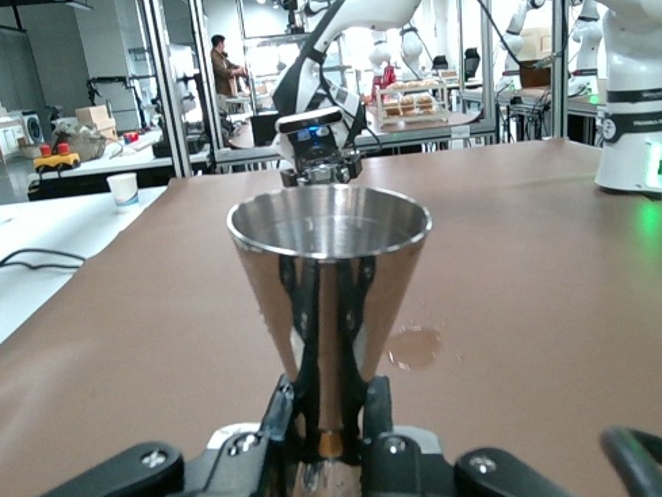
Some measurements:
sensor-to-spot at pixel x=252, y=488 distance (inches): 4
the spot at pixel x=650, y=103 range from camera (inches): 35
est. distance the spot at pixel x=164, y=419 to the spot at pixel x=252, y=488 (inches): 16
the spot at pixel x=355, y=431–the spot at pixel x=20, y=322 distance (inches): 28
the spot at pixel x=355, y=431 z-depth (inches): 6
depth separation the spot at pixel x=164, y=419 to the spot at pixel x=20, y=322 (inches): 10
